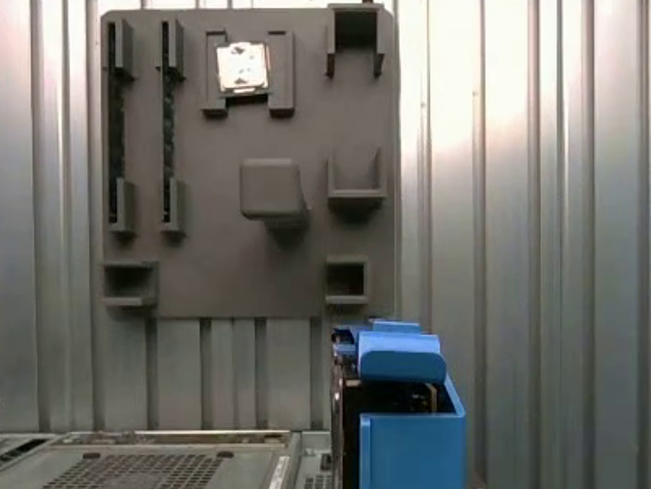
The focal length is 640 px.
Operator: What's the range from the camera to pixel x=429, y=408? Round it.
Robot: 12 cm.
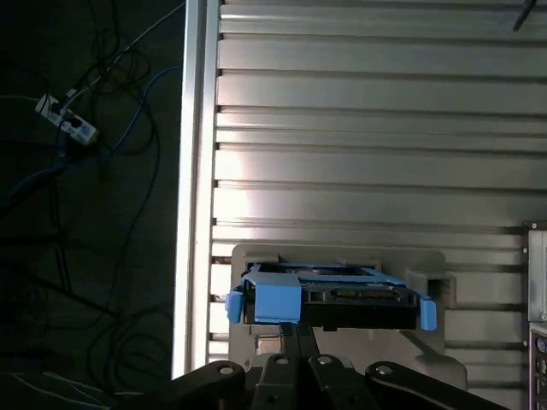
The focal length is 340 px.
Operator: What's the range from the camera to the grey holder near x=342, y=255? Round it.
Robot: 34 cm.
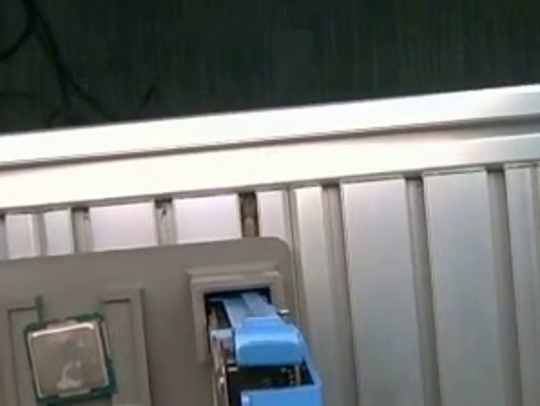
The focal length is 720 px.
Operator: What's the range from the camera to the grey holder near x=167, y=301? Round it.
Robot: 33 cm.
